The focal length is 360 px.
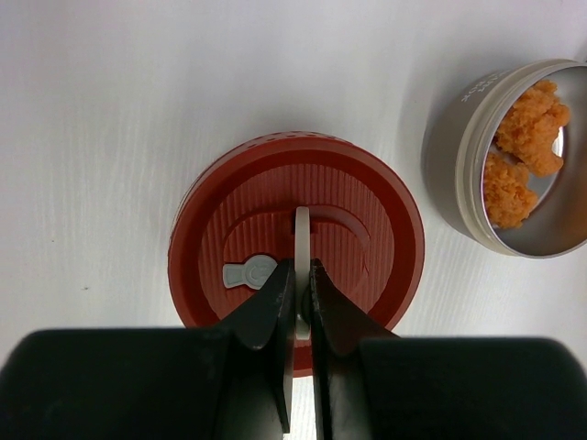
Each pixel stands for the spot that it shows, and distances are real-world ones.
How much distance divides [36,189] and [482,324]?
324 mm

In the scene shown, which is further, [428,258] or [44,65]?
[428,258]

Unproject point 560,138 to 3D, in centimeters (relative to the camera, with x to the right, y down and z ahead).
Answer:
(18.3, -5.7, 24.7)

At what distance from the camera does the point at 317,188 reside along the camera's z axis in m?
0.150

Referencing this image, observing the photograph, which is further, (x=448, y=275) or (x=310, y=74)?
(x=448, y=275)

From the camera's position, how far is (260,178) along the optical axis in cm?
14.5

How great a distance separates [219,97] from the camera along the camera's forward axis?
20.1cm

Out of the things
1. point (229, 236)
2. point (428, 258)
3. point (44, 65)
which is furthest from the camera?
point (428, 258)

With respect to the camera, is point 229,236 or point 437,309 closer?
point 229,236

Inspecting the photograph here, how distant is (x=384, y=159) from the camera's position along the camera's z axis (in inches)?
9.14

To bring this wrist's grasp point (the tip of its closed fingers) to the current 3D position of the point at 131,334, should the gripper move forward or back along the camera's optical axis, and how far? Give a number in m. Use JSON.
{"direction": "back", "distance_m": 0.115}

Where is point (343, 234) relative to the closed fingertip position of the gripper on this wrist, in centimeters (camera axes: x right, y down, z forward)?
(1.9, -1.3, 0.7)

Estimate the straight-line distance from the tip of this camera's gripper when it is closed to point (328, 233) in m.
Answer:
0.019

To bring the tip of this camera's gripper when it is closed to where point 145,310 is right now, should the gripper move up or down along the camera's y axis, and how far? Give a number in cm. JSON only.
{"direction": "down", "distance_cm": 3.8}

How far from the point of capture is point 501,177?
0.687 feet

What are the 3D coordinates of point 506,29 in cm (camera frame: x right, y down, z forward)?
(13.3, -12.2, 22.6)

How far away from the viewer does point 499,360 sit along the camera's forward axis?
0.105 feet

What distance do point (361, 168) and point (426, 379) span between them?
0.126 meters

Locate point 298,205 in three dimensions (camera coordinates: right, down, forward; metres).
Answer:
(0.000, -0.006, 0.150)

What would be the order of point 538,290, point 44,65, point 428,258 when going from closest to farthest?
point 44,65 → point 428,258 → point 538,290

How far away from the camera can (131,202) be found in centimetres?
20.6

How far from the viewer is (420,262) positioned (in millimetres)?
169

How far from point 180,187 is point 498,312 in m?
0.262

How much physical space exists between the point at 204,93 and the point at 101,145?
0.064 meters

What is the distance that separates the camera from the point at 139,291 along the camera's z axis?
0.221m

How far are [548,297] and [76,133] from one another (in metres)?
0.362
